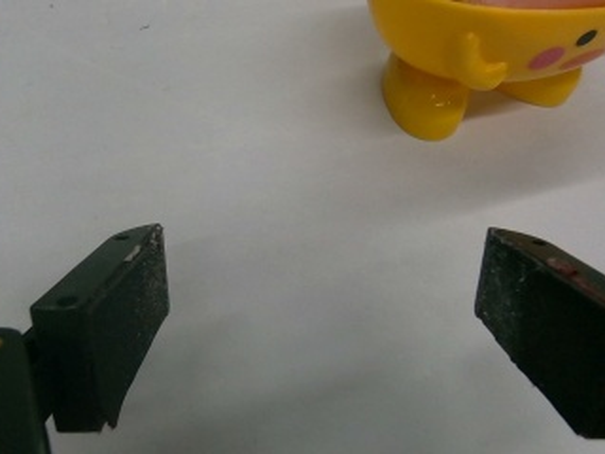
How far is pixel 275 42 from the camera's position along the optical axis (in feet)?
0.598

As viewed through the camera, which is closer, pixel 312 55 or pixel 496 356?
pixel 496 356

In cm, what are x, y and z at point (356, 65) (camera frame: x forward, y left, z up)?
(18.1, -2.3, 7.1)

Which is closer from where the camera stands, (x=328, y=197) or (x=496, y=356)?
(x=496, y=356)

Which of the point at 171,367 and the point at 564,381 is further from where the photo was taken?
the point at 171,367

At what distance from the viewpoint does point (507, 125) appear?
17.4 centimetres

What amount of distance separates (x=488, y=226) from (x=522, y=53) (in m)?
0.055

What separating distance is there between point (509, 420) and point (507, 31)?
10.7 centimetres

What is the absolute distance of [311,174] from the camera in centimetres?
14.7

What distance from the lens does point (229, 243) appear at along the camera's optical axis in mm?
129

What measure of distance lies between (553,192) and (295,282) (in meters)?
0.106

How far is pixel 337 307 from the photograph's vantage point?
123 millimetres

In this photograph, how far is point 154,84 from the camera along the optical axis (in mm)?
160

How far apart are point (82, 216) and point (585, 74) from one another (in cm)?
22.7

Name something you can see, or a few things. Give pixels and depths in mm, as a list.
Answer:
- bowl [505, 48]: 122 mm

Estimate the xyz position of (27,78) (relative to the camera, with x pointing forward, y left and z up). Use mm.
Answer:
(153, 108, 58)

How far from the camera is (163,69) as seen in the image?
0.542 feet

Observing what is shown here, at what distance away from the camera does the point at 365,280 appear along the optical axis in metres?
0.129
